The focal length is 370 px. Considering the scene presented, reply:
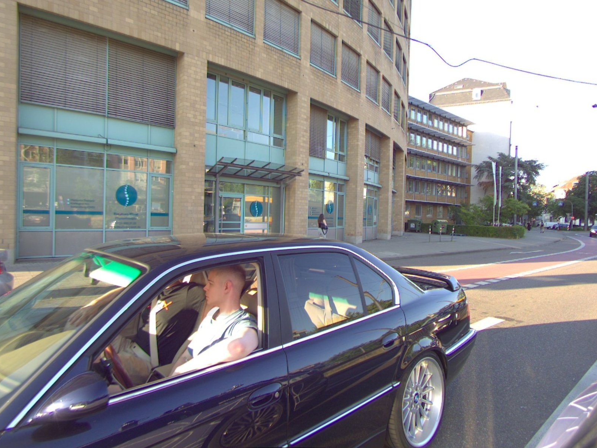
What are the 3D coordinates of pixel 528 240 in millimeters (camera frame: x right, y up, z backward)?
(19395, -1324, -32037)

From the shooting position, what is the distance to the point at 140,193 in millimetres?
12482

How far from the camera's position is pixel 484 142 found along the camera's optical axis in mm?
61888

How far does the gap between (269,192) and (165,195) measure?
4.79m

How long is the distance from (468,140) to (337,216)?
4476 centimetres

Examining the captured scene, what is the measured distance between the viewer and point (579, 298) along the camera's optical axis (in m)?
7.70

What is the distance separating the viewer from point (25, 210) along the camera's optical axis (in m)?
10.5

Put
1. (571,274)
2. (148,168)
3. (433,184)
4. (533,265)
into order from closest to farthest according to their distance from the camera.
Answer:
1. (571,274)
2. (533,265)
3. (148,168)
4. (433,184)

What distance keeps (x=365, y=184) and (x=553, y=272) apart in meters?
12.7

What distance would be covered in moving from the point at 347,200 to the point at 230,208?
7.74 m

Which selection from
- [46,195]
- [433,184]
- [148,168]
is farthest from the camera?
[433,184]

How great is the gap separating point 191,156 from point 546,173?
6011cm

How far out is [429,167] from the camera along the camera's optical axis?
52.6m

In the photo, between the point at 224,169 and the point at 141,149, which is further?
the point at 224,169

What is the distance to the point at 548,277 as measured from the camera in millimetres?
10822

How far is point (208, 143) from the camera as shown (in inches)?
555

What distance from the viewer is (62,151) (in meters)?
12.0

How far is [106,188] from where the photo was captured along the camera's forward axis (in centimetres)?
1178

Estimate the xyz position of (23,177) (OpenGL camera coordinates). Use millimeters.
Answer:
(-7968, 1302, -10406)

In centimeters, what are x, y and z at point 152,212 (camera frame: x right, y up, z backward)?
(-510, 40, -1278)

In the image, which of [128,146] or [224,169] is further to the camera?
[224,169]

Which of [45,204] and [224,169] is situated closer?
[45,204]

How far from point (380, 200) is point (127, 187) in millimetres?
17791
